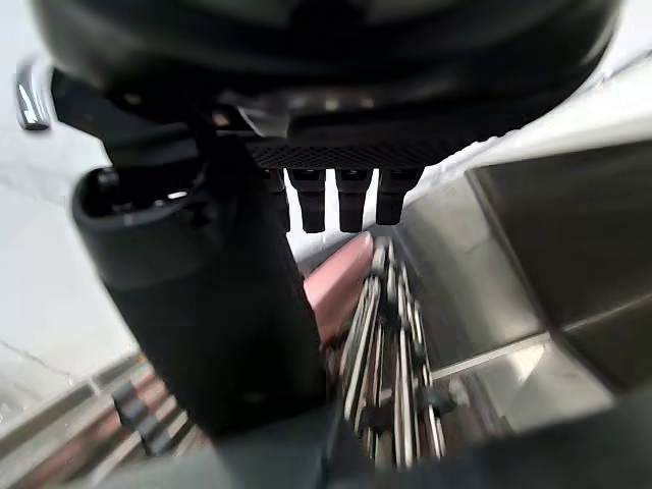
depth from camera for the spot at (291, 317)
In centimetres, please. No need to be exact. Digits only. 7
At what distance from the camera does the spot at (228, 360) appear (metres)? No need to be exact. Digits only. 0.06
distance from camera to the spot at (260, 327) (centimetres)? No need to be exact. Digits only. 6
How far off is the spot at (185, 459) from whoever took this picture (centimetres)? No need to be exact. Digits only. 7
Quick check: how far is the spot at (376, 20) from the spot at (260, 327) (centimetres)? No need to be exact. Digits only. 6
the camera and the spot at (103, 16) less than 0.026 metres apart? no
